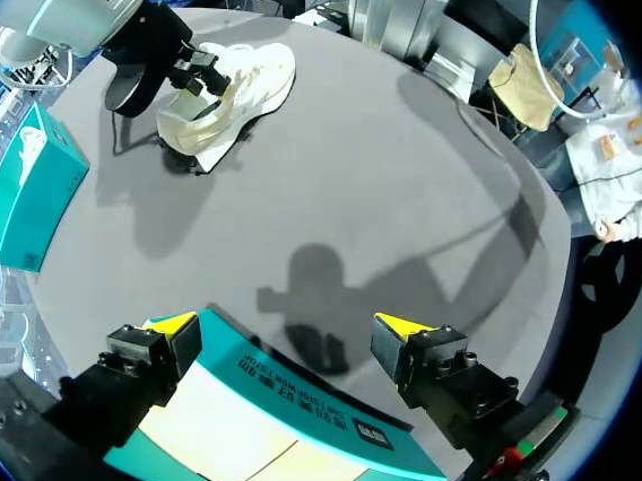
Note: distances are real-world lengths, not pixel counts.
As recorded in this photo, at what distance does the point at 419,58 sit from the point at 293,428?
107.9 cm

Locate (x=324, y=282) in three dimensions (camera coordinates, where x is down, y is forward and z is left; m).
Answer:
(0.055, 0.309, -0.006)

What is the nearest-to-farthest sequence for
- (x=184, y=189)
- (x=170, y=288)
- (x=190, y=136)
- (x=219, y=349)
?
1. (x=219, y=349)
2. (x=190, y=136)
3. (x=170, y=288)
4. (x=184, y=189)

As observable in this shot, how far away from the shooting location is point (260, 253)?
1.015 feet

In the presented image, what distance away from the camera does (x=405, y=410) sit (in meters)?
0.280

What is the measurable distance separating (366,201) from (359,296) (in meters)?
0.132

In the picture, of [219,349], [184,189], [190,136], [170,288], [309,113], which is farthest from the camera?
[309,113]

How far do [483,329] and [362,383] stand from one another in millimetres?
220

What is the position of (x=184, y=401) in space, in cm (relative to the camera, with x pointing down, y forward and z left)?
(19.0, 19.6, 15.0)

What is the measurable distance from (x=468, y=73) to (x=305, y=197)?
106.8 cm

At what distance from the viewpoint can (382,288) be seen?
31.3 centimetres

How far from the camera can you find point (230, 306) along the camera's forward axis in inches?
11.52

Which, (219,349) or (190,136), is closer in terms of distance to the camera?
(219,349)

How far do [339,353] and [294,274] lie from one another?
0.403ft

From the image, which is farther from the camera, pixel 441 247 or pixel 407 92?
pixel 407 92

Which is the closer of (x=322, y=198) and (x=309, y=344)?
(x=309, y=344)

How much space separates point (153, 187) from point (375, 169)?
0.358 m

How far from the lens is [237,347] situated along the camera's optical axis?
0.788ft

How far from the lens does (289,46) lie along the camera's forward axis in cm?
39.4

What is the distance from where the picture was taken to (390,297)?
12.27 inches

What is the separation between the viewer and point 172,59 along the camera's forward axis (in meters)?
0.149

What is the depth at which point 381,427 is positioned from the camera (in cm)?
24.4

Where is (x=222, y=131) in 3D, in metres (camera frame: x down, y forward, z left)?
(-0.157, 0.297, 0.140)
